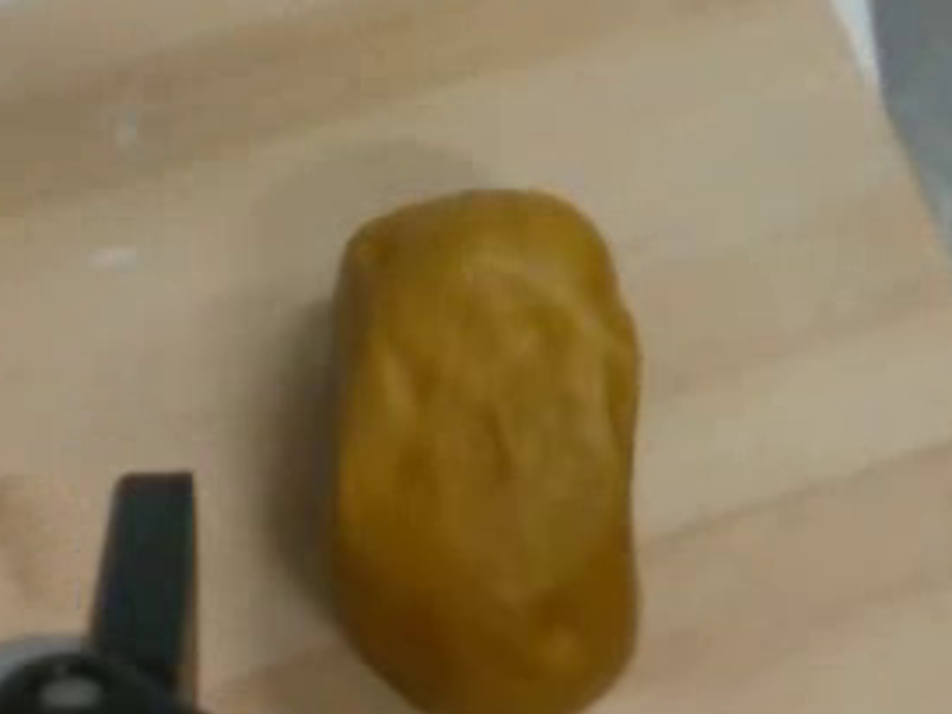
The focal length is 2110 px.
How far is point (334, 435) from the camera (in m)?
0.352
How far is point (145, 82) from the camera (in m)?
0.407
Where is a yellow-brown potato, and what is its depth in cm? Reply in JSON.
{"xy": [488, 344], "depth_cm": 34.8}
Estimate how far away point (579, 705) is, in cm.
34.7
